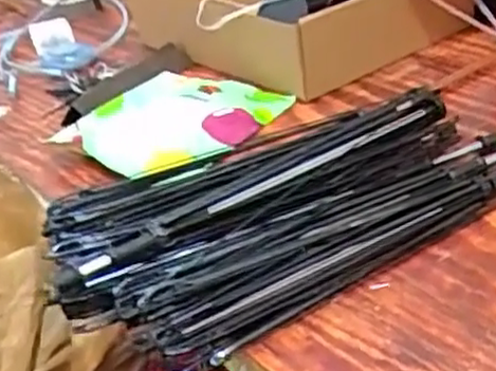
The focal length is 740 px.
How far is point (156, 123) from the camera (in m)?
0.700
